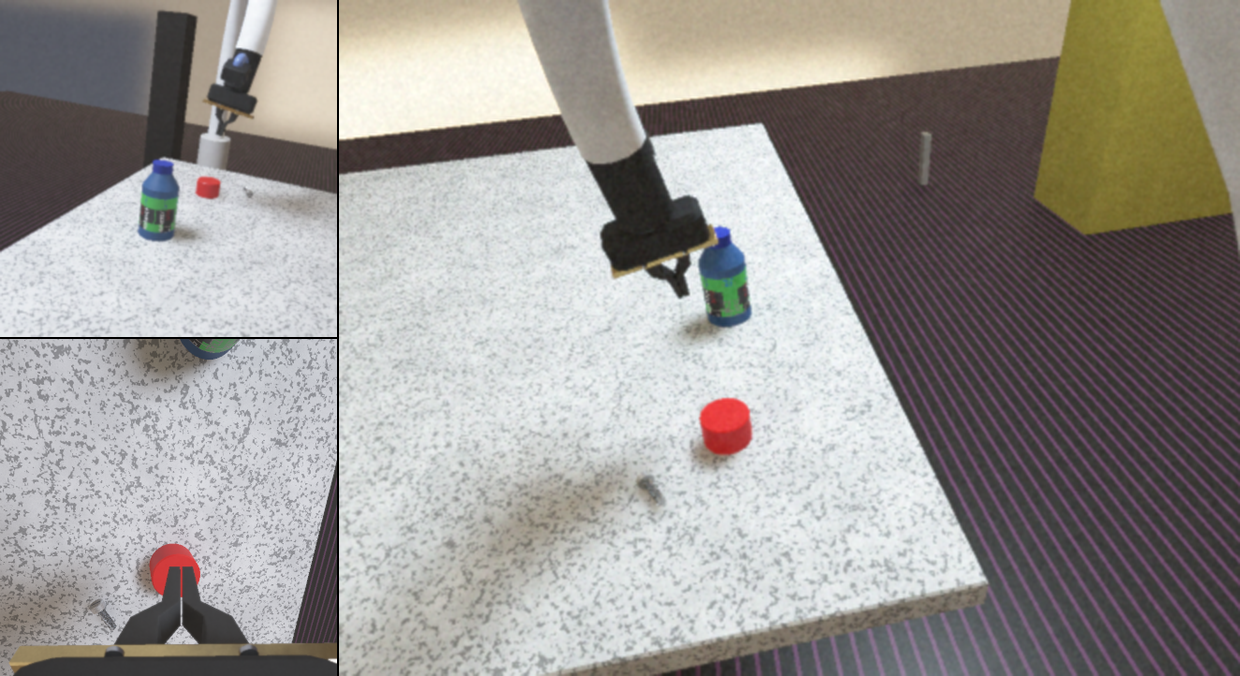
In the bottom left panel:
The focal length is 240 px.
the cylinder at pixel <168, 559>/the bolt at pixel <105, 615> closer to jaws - The cylinder
